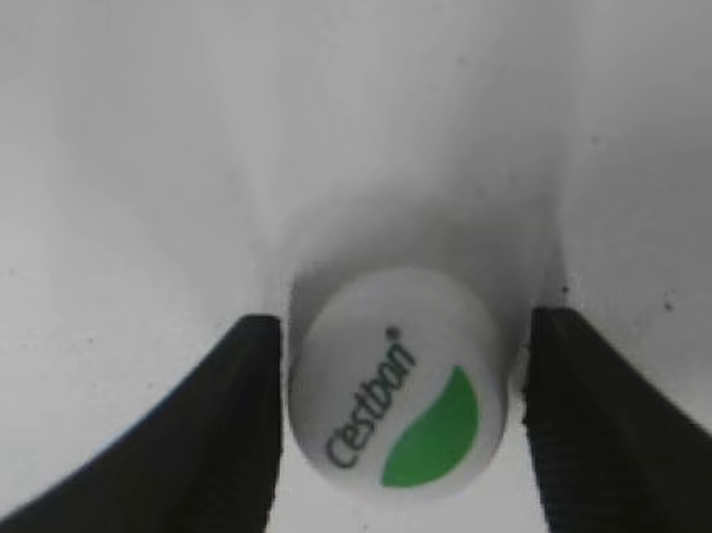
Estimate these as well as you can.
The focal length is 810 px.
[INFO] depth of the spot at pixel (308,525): 13.9 cm
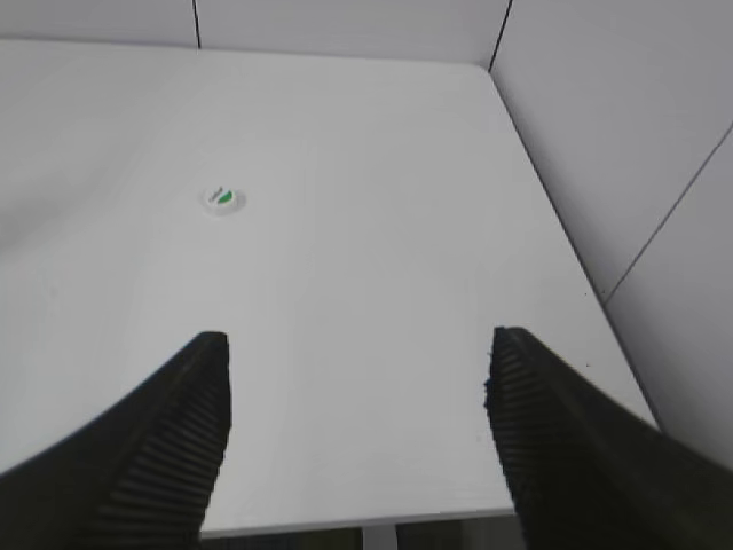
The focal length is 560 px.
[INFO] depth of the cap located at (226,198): 53.6 cm
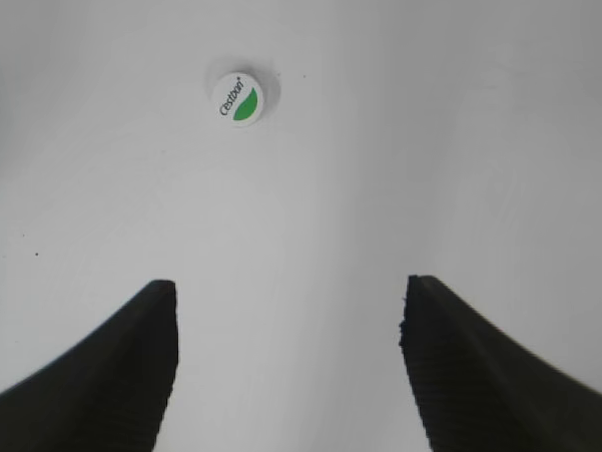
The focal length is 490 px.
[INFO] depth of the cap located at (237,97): 27.8 cm
